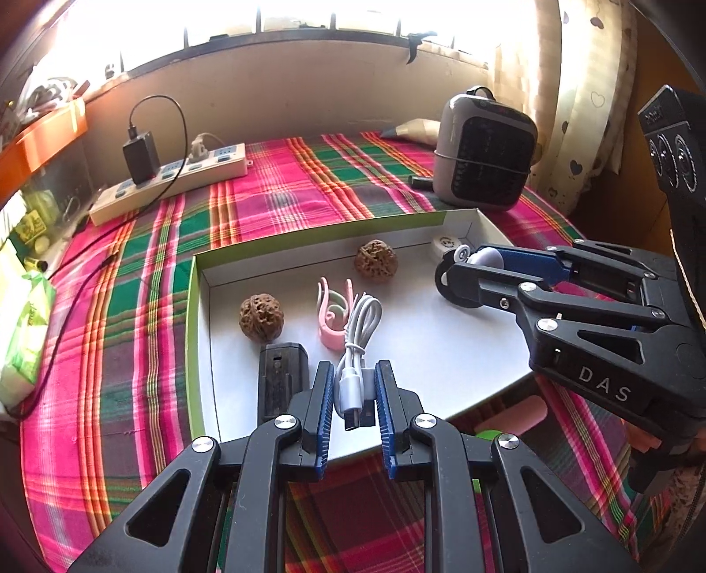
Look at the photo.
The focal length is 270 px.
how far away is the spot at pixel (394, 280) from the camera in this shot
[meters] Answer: about 0.207 m
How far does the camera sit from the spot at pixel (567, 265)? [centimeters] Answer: about 11.1 cm
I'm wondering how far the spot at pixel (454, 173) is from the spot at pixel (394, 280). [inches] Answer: about 5.8 in
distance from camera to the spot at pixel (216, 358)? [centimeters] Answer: about 15.6 cm
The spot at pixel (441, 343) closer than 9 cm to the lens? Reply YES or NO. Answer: NO
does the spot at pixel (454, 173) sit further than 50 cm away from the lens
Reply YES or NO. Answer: NO
